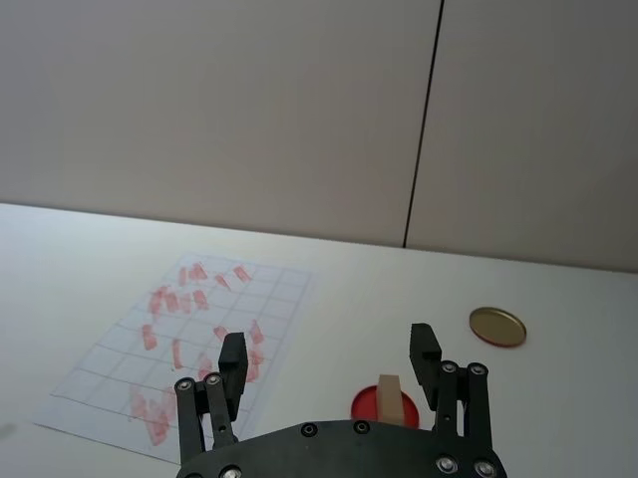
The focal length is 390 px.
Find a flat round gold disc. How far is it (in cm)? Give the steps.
Location: (496, 327)
Opposite edges: (470, 318), (525, 336)
Span in the image = sqrt((525 - 470)^2 + (336 - 318)^2) = 58 px
Physical span ≈ 6.8 cm
Distance = focal length * physical span / span in the image = 390 * 6.8 / 58 = 45.7 cm
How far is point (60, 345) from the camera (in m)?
0.444
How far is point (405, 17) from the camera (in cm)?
50.9
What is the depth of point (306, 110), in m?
0.574
